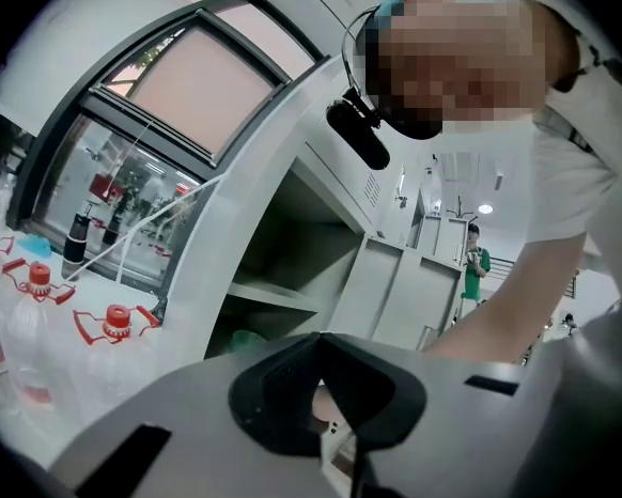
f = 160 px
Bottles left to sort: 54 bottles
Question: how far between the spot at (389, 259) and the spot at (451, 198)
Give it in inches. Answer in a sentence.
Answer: That's roughly 248.4 inches.

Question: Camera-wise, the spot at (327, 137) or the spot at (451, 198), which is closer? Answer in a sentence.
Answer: The closer one is the spot at (327, 137).

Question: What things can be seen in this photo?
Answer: There are clear bottles with red caps and handles, a dark bottle, a window, pale cabinets with open shelves, two people and a black gripper.

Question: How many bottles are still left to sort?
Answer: There are 54 bottles left to sort.

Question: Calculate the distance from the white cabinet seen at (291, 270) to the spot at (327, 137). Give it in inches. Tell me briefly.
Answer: Roughly 15.6 inches in a straight line.

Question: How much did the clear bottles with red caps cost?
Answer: Can't tell from the photo.

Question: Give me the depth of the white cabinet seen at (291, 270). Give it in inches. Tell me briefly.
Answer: About 20.7 inches.

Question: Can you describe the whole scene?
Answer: A wide-angle view shows a bright room with pale cabinets, some open shelves, and a dark-framed window on the left. Clear bottles with red caps stand by the window, and a person in a white top leans in close on the right. Another person in green stands in the background.

